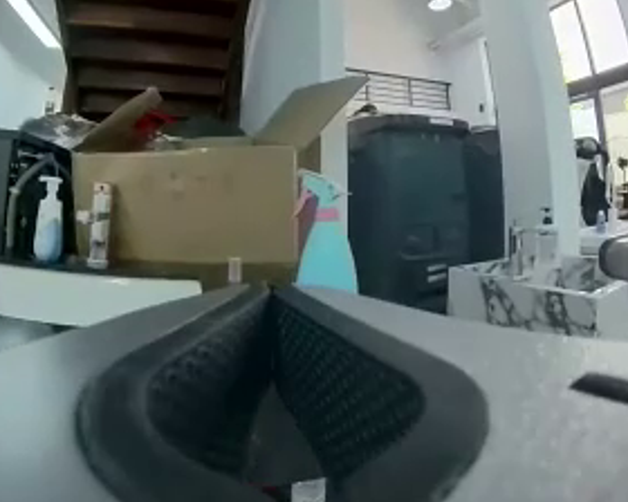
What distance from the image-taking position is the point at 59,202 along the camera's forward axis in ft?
1.934

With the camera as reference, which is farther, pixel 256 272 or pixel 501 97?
pixel 501 97

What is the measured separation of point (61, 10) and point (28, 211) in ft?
5.193

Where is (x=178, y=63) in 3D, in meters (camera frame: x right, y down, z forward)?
(-0.956, -1.277, 1.993)

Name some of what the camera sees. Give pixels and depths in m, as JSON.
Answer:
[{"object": "spray bottle", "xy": [326, 234], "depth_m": 0.461}]

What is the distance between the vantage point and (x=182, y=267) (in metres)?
0.722

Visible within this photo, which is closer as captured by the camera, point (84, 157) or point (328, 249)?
point (328, 249)

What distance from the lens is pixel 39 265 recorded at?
55.5 centimetres

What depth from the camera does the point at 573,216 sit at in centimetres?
123.9

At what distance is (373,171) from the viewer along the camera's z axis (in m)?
1.272

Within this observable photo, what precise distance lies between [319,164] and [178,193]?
0.503 meters

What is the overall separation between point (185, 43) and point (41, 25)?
1.657 m

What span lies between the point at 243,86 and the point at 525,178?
7.018 feet

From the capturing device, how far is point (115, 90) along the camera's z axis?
6.957 ft

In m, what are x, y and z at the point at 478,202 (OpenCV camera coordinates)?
(0.743, -0.180, 1.495)

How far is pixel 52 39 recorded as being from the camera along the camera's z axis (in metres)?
2.245

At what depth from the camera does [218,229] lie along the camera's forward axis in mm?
762

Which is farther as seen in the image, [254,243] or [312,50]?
[312,50]
